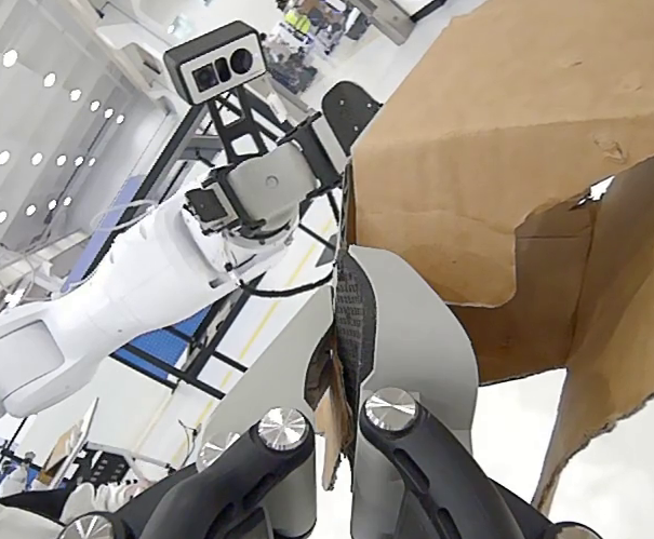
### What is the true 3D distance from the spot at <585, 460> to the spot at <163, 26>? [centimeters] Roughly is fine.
approx 653 cm

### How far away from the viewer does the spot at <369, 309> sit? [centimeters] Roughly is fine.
11 cm or so.

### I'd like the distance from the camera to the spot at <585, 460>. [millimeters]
About 319 mm.

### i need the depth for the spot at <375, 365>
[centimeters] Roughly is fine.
It's 10 cm away.

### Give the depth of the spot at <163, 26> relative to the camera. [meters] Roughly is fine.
Roughly 5.84 m.

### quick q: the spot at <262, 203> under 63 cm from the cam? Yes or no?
yes

